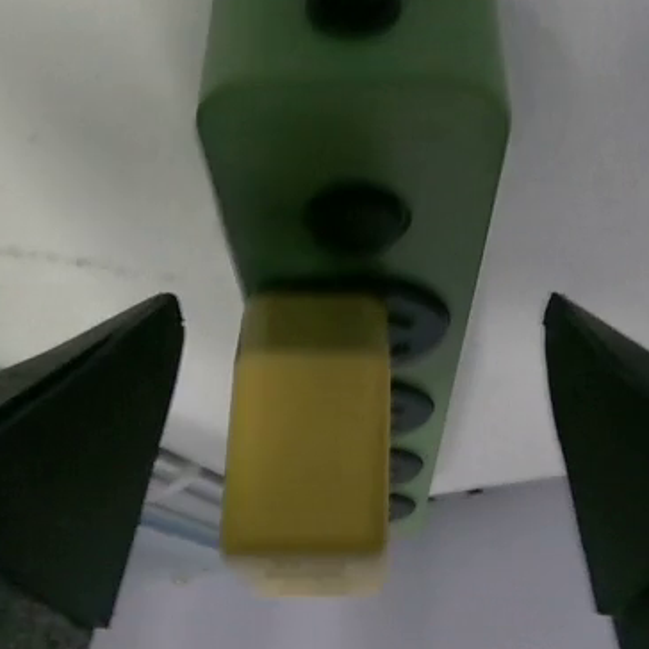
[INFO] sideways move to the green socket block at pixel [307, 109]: left: 6 millimeters
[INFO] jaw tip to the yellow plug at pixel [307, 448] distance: 42 millimeters
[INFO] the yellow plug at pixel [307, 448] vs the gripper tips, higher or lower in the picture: lower
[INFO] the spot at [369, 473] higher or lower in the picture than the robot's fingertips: lower
